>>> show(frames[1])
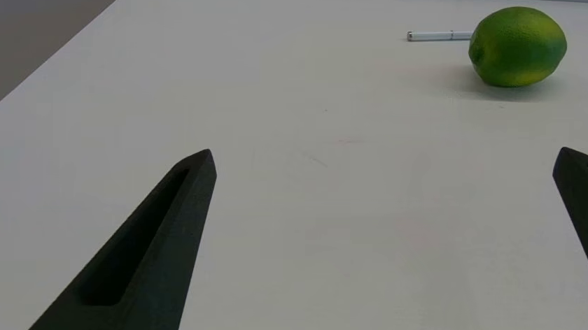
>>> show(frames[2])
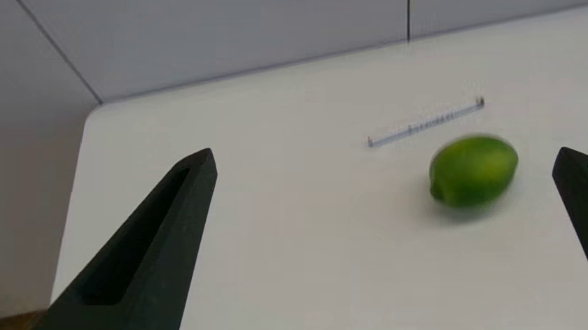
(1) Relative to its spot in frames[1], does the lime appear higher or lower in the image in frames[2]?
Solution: Lower
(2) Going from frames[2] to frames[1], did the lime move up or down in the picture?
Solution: Up
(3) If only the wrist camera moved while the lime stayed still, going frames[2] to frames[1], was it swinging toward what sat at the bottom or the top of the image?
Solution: The bottom
